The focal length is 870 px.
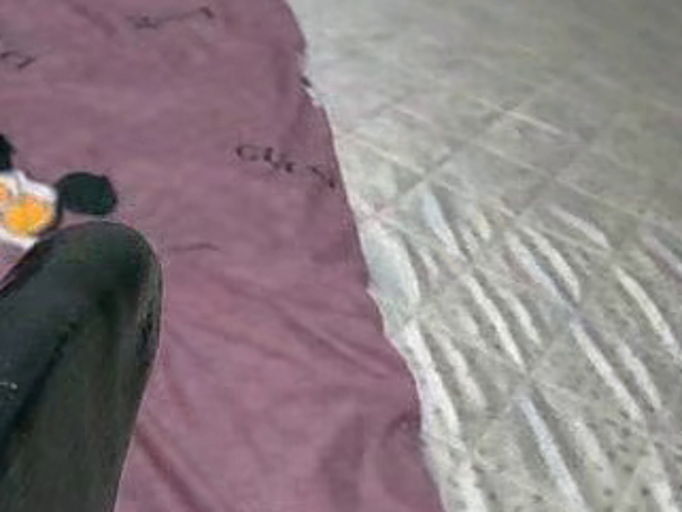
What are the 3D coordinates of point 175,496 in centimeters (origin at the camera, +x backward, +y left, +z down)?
(-46.7, 8.8, 12.7)

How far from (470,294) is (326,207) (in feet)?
0.450

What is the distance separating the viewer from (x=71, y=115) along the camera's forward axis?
72.2 cm

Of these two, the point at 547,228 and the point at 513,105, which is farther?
the point at 513,105

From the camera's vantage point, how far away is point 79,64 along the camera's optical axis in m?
0.785

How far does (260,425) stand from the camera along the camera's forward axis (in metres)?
0.512

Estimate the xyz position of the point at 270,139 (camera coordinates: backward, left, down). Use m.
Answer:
(-0.757, 0.062, -0.104)

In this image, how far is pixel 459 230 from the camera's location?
0.747 metres

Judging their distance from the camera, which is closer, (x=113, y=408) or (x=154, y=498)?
(x=113, y=408)

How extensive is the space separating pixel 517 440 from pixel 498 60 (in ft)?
1.957

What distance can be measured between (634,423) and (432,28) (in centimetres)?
62.8

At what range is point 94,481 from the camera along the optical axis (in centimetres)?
8.5

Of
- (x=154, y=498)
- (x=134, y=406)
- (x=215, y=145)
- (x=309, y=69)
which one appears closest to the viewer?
(x=134, y=406)

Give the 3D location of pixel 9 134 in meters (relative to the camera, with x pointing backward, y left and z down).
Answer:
(-0.691, 0.262, -0.097)

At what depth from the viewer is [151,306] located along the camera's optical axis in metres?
0.105

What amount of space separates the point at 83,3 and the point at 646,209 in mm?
594

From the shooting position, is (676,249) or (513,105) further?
(513,105)

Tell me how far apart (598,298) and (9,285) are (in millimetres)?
671

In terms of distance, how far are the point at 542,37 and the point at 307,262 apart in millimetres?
648

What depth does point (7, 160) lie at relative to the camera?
0.664 m

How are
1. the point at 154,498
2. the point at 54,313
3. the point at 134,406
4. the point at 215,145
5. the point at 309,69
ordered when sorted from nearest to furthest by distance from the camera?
the point at 54,313
the point at 134,406
the point at 154,498
the point at 215,145
the point at 309,69

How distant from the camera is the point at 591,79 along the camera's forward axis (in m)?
1.053

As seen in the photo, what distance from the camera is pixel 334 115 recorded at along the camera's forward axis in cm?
85.5
